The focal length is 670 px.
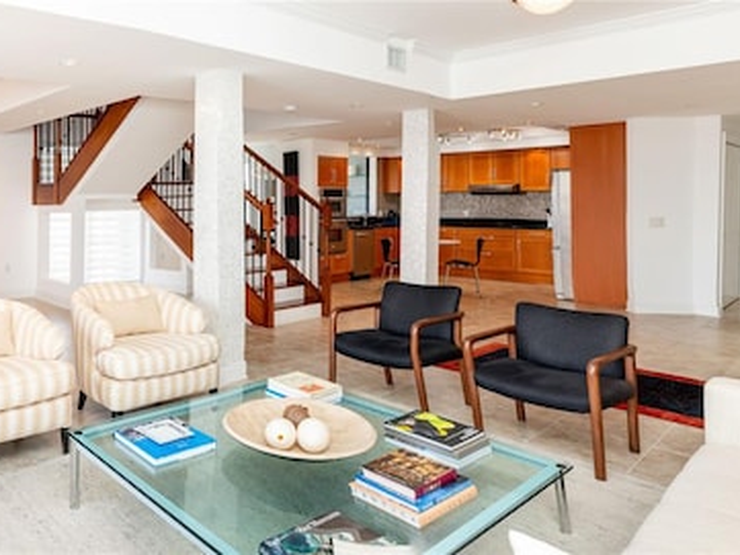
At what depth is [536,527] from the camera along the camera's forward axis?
2707 mm

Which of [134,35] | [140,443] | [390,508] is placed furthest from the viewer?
[134,35]

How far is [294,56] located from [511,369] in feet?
8.24

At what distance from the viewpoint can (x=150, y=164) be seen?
7.61 m

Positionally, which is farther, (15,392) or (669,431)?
(669,431)

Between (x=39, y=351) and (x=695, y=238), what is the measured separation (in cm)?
717

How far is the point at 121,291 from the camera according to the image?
4.31 m

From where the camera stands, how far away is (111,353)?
3679 mm

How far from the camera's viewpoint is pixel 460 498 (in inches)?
86.4

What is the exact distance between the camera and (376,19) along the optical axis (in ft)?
15.4

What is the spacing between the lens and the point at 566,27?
16.6 ft

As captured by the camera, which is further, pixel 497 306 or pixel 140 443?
pixel 497 306

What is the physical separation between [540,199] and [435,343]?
7793 mm

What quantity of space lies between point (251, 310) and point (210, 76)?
9.86 ft

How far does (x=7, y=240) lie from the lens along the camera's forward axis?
28.8ft

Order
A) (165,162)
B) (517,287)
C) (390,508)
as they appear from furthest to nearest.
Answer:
1. (517,287)
2. (165,162)
3. (390,508)

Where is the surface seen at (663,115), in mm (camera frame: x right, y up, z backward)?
(3240, 1798, -7611)

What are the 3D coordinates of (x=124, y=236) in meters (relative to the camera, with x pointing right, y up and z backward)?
(-3.33, 0.55, -8.84)

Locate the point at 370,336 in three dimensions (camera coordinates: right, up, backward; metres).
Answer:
(-0.01, -0.41, -4.60)

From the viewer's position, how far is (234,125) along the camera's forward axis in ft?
15.5

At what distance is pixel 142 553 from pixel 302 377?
119cm

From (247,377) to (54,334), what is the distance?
68.6 inches

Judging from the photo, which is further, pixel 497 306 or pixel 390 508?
pixel 497 306
